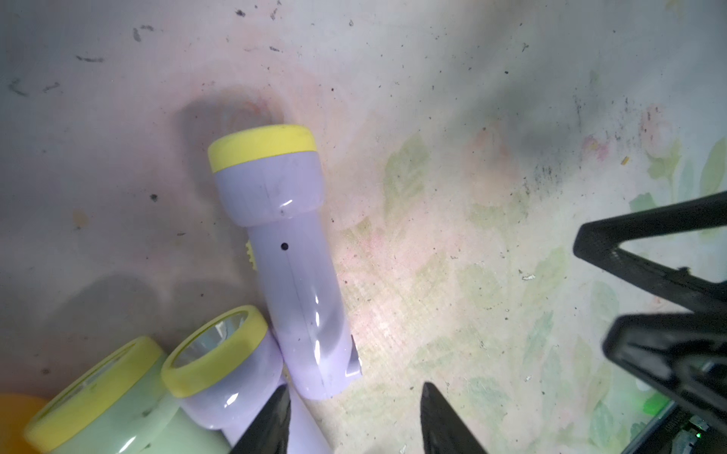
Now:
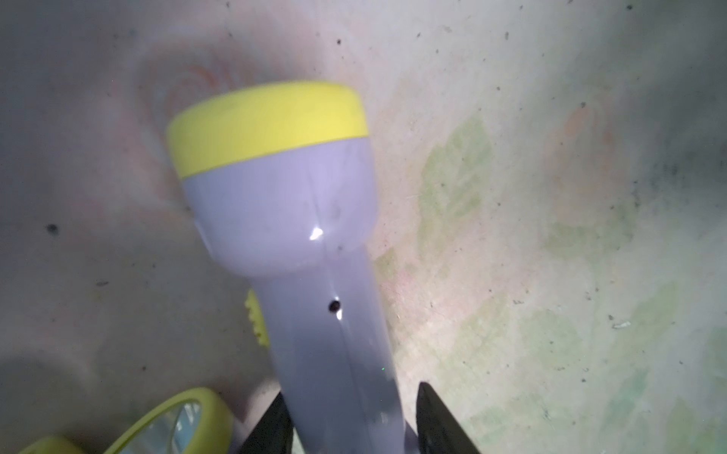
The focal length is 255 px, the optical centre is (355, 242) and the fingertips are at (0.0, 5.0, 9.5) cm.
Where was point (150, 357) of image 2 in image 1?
[207, 287]
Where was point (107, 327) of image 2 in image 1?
[181, 264]
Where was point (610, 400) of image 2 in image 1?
[527, 335]
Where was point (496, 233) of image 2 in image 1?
[435, 209]
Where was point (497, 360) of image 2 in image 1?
[443, 300]
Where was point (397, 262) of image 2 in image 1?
[371, 226]
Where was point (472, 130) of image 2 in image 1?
[415, 143]
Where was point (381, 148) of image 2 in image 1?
[358, 153]
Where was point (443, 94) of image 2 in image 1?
[396, 120]
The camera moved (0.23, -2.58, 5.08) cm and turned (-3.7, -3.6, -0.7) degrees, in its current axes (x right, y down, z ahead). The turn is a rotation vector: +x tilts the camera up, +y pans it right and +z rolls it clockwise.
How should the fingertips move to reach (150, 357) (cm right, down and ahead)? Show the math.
Same point in image 1: (207, 287)
Lens distortion: small
With the camera's turn undone = (207, 287) rotated by (3.7, 3.6, 0.7) degrees = (228, 267)
Disparity in y = 267 - 357 = -90 px
Pixels from centre = 267 - 242 = 25 px
Depth = (focal length · move down - pixels from centre · move ahead) / disparity = (255 · (-2.58) - 25 · 5.08) / (-90) = (-657.9 - 127) / (-90) = -784.9 / (-90) = 8.7 cm
Right of the camera ≈ -7.0 cm
Down from the camera ≈ 3.7 cm
Offset = (right, down, depth) - fingertips = (-7.0, 3.7, 8.7) - (0.0, 5.0, 9.5) = (-7.0, -1.3, -0.8) cm
Between the fingers? no
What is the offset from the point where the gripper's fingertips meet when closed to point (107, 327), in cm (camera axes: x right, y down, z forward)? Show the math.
Same point in image 1: (181, 264)
Lens distortion: small
With the camera's turn undone = (181, 264) rotated by (3.7, 3.6, 0.7) degrees = (204, 245)
Disparity in x = 204 - 107 = 97 px
Pixels from centre = 204 - 355 = -151 px
Depth = (focal length · move right - pixels from centre · move ahead) / disparity = (255 · 0.23 - (-151) · 5.08) / 97 = (58.65 - (-767.08)) / 97 = 825.73 / 97 = 8.5 cm
Right of the camera ≈ -8.3 cm
Down from the camera ≈ 2.6 cm
Offset = (right, down, depth) - fingertips = (-8.3, 2.6, 8.5) - (0.0, 5.0, 9.5) = (-8.3, -2.4, -1.0) cm
Between the fingers? no
